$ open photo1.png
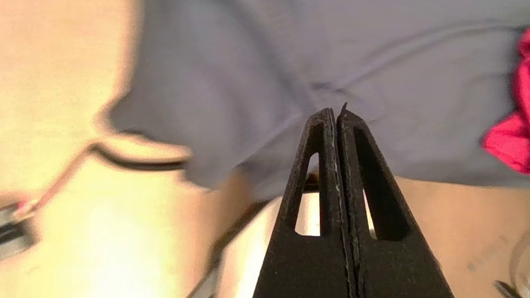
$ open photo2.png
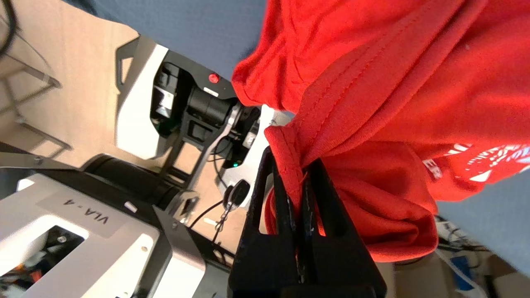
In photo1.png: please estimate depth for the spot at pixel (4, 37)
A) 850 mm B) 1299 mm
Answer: A
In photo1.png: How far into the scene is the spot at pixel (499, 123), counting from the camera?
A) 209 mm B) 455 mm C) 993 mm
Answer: B
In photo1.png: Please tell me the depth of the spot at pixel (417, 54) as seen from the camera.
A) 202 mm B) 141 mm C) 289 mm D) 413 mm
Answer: D
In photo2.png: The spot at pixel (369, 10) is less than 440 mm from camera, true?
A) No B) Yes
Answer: B
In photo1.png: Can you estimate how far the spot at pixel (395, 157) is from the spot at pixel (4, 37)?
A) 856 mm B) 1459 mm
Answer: A
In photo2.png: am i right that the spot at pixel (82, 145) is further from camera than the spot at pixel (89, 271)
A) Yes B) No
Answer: A
